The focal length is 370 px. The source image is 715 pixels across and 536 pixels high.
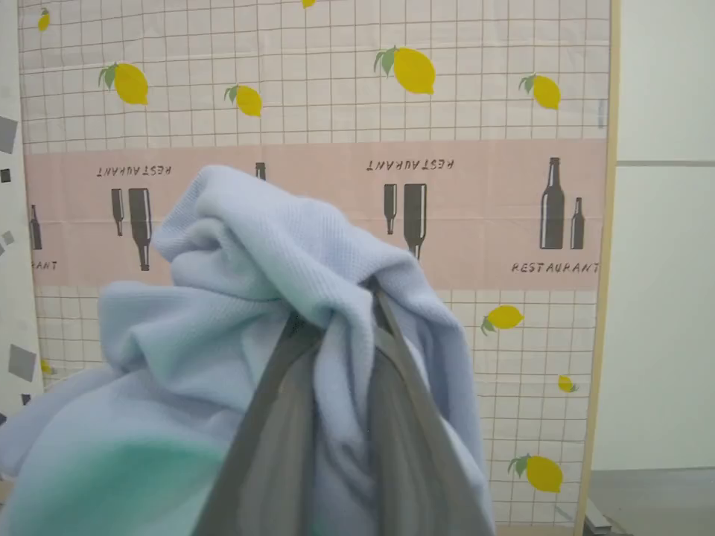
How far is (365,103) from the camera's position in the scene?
0.714m

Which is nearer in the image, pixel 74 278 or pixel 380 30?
pixel 380 30

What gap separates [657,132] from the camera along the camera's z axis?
2.913ft

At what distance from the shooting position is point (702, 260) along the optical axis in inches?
37.05

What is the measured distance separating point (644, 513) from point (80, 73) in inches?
68.12

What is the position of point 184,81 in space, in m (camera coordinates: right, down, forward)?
(-0.355, -0.384, 0.697)

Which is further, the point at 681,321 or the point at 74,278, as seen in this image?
the point at 681,321

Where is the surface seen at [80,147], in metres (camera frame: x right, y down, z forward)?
(-0.599, -0.261, 0.717)

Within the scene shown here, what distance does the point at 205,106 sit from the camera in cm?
70.7

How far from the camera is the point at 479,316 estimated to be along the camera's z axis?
789 millimetres

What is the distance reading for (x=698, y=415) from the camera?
1.008 meters

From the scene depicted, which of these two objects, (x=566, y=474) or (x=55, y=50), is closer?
(x=55, y=50)

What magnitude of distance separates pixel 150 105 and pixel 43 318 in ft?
1.845

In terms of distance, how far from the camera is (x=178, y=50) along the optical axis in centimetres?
68.6

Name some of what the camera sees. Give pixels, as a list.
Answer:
- light blue knit garment (239, 313)

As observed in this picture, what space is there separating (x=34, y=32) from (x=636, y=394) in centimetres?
168.4

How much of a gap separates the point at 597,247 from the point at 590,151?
19.3 centimetres

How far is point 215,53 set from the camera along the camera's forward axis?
0.689m
